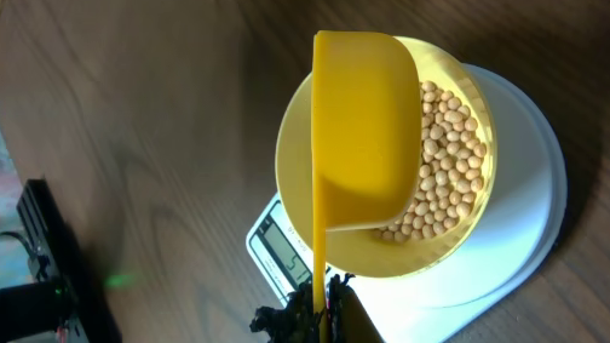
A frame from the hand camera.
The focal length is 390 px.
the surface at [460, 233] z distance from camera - 0.177 m
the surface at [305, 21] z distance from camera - 0.320 m
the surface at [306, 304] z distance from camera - 0.089 m
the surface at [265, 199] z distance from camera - 0.338 m
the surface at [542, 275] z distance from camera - 0.217 m
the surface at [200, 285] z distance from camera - 0.383 m
